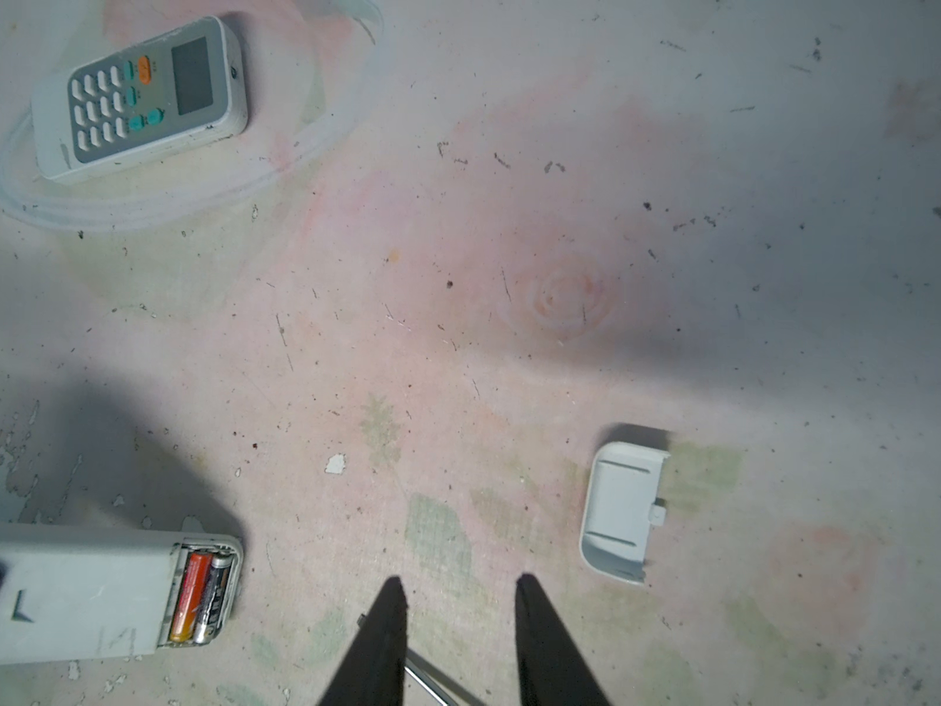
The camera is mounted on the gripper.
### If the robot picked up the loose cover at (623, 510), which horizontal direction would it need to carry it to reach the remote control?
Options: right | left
left

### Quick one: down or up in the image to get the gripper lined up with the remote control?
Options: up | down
down

